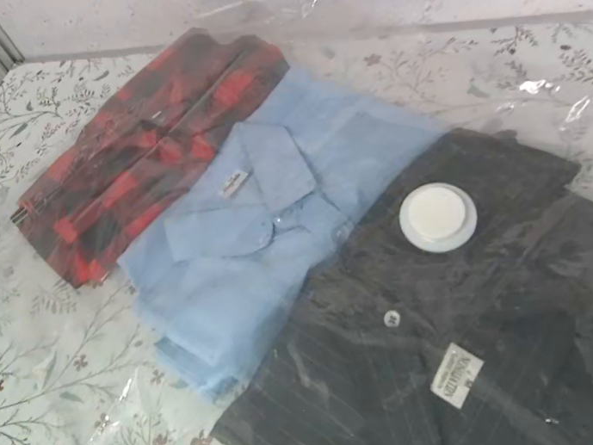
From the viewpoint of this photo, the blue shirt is 50 cm away.
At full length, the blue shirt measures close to 29 cm.
